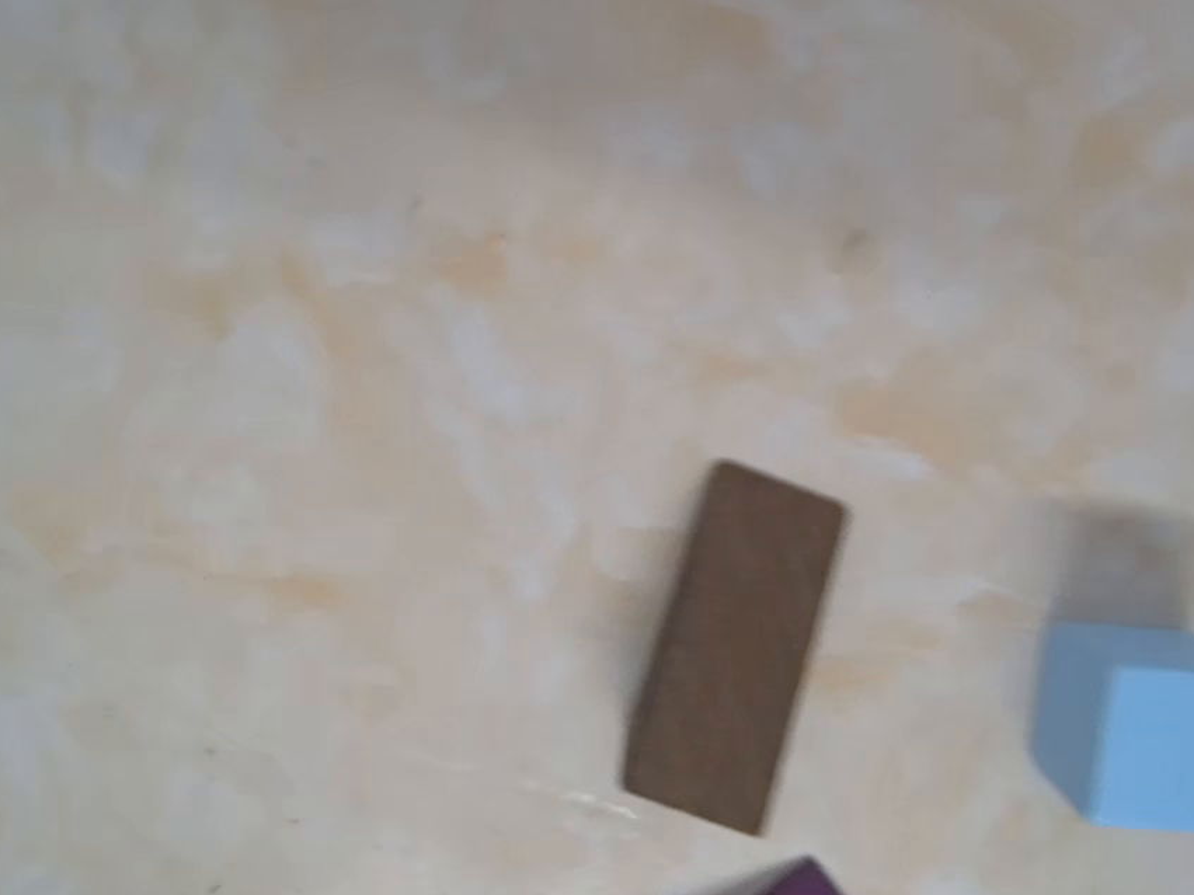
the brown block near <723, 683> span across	2.9 cm.
